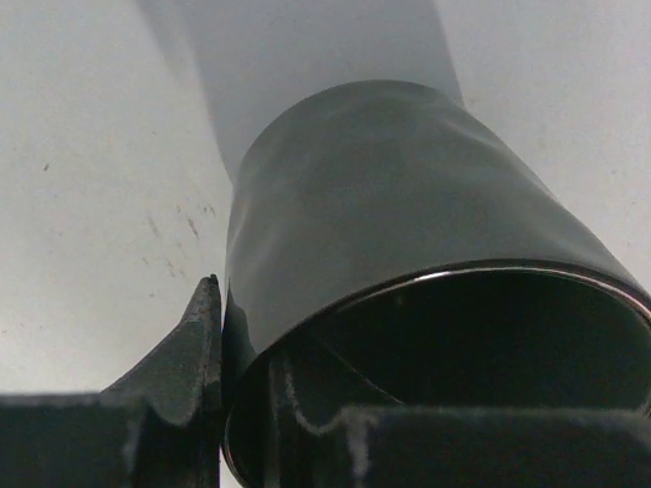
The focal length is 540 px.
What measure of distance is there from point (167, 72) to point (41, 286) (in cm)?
9.9

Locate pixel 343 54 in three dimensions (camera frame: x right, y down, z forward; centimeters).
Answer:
(0.5, -5.8, 16.3)

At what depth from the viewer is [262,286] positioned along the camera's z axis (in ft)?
0.349

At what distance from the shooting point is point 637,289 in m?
0.102

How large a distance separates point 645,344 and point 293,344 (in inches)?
3.01

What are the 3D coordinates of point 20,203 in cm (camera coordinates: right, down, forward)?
(-10.8, -1.4, 17.6)

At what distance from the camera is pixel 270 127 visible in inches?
6.68

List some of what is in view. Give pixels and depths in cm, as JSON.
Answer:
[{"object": "dark cup", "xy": [415, 205], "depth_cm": 10.8}]

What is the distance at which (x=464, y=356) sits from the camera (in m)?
0.160

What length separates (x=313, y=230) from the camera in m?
0.110

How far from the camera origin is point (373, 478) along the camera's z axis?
3.2 centimetres

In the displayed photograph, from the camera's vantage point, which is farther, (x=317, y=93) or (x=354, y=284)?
(x=317, y=93)

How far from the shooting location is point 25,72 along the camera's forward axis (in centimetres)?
15.5

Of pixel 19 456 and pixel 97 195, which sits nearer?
pixel 19 456

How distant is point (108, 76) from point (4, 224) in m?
0.070

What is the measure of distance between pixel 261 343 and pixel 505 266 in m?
0.043

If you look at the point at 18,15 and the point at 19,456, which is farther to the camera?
the point at 18,15

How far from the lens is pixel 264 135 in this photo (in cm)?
16.9
